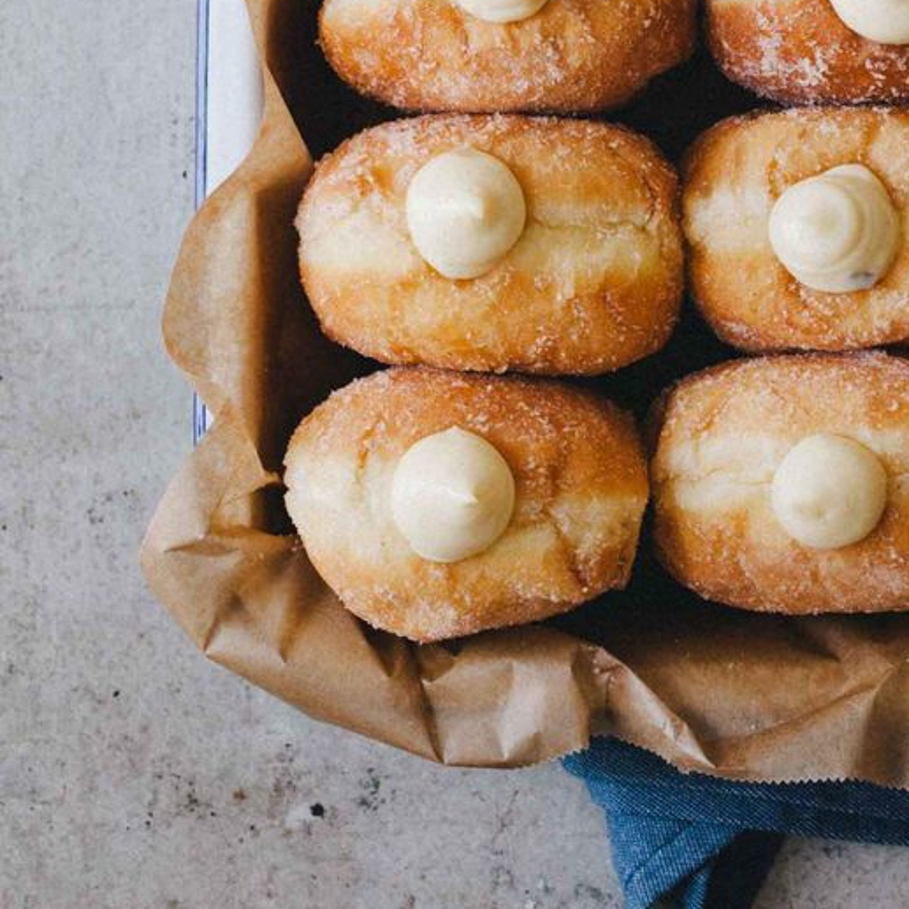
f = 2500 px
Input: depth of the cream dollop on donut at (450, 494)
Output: 53.5 cm.
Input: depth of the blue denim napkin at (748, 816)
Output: 61.5 cm.
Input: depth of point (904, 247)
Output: 55.6 cm.
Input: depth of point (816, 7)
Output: 55.7 cm.
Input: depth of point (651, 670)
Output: 57.1 cm.
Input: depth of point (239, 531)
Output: 57.3 cm.
